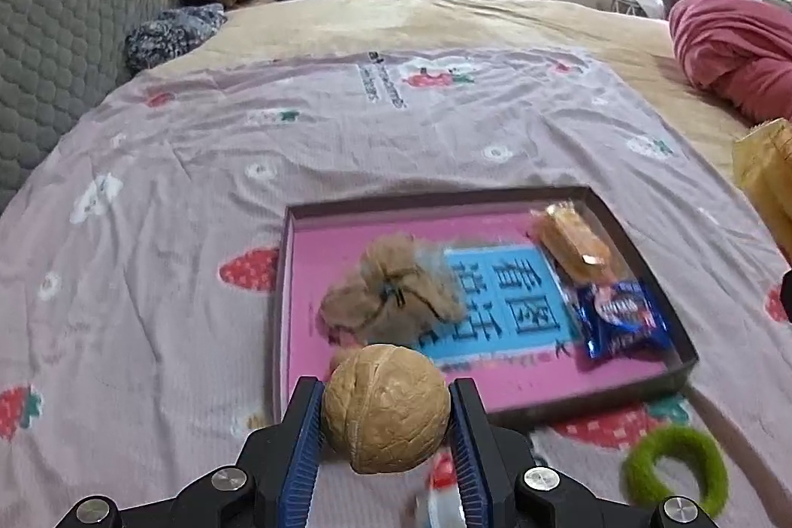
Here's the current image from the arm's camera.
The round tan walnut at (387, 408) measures 31 mm across.
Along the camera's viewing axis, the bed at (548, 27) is 1078 mm out.
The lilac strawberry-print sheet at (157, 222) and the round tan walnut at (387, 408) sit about 431 mm from each other.
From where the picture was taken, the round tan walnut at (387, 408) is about 102 mm away.
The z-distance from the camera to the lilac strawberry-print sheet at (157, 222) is 446 mm.
